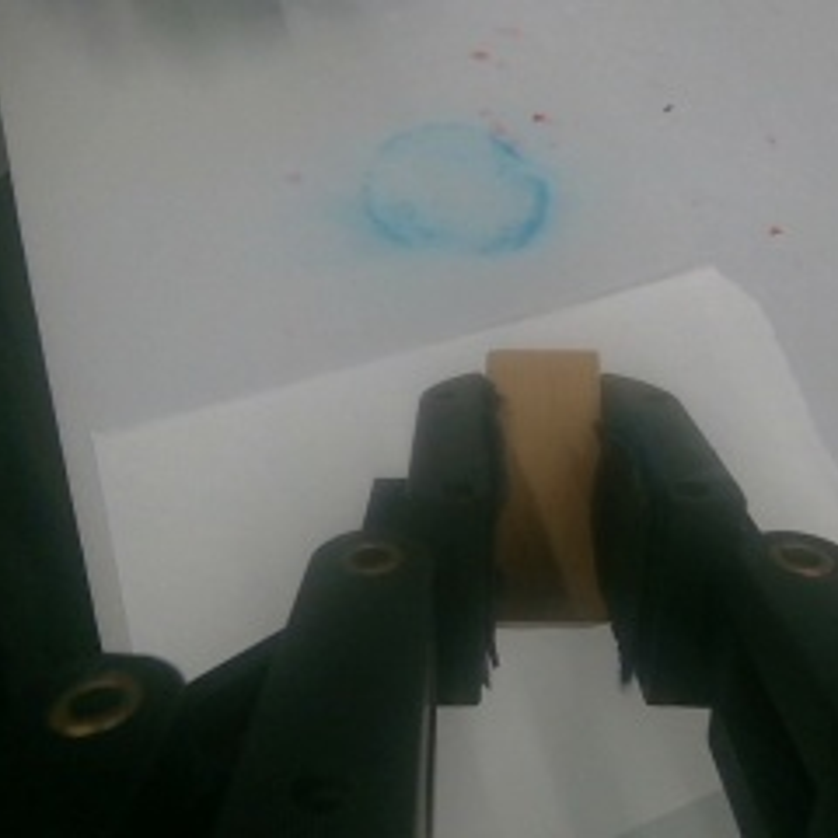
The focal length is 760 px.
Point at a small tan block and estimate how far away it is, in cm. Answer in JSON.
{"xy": [546, 501], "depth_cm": 10.0}
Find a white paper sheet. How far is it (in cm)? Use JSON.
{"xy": [267, 473], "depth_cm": 16.1}
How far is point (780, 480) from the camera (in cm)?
16.9
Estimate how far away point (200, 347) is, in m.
0.173
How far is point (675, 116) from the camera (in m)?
0.217
